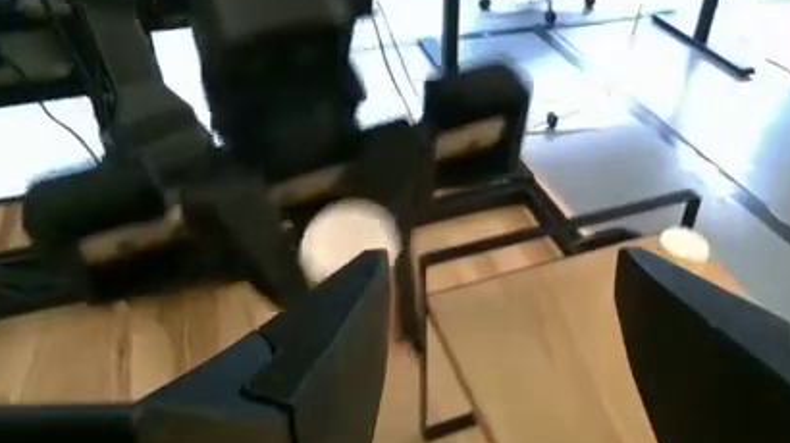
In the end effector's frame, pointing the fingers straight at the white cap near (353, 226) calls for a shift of 4.5 cm to the left and 3.9 cm down.
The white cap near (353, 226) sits 11.4 cm from the gripper's fingertips.
